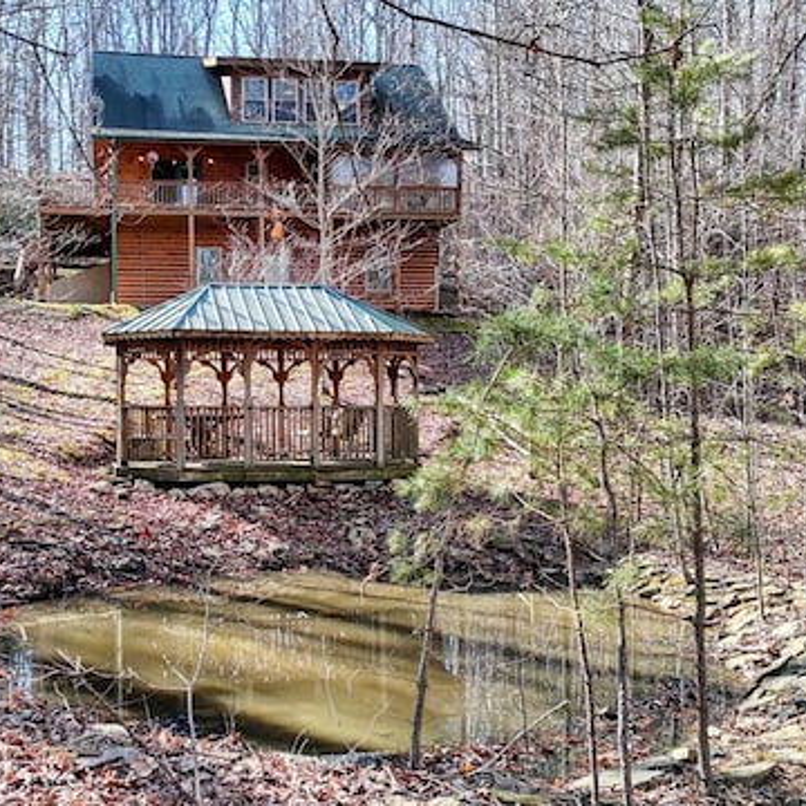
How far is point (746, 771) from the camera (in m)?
6.18
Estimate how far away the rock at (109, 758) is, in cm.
618.8
